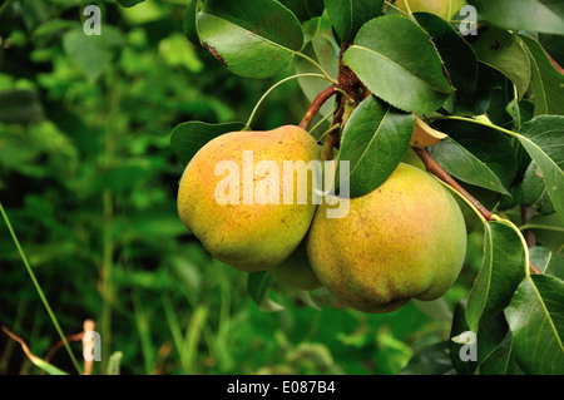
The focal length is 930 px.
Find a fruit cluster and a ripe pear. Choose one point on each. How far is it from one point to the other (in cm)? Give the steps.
Fruit cluster: pixel (313, 241), depth ~ 48.1 cm
Ripe pear: pixel (390, 243), depth ~ 45.2 cm
Gap across the image ~ 3.6 cm
Depth gap = 48.1 - 45.2 = 2.9 cm
Straight-line distance = sqrt(gap across the image**2 + depth gap**2) = sqrt(3.6**2 + 2.9**2) = 4.6 cm
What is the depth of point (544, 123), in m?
0.492
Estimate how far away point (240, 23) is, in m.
0.480
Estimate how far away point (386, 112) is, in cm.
45.7
